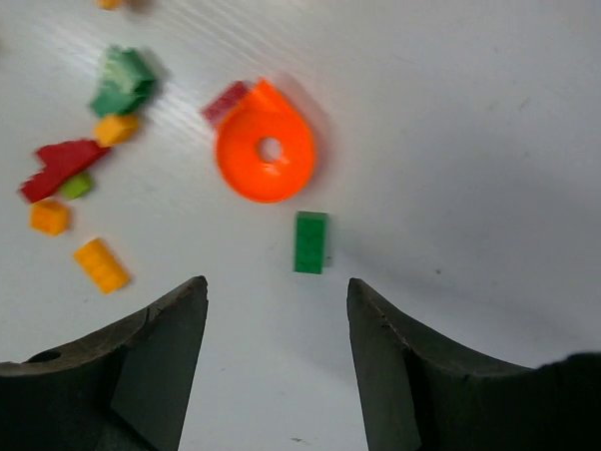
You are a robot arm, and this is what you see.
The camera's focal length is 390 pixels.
**Question:** If the arms must not cross, with one working from the image's left and the other from its right, which object goes to the right arm, the orange disc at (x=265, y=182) or the orange brick at (x=49, y=215)?
**Answer:** the orange disc

**Question:** In the camera image, is it false that the orange disc isn't on the orange brick at (x=49, y=215)'s left?
**Answer:** no

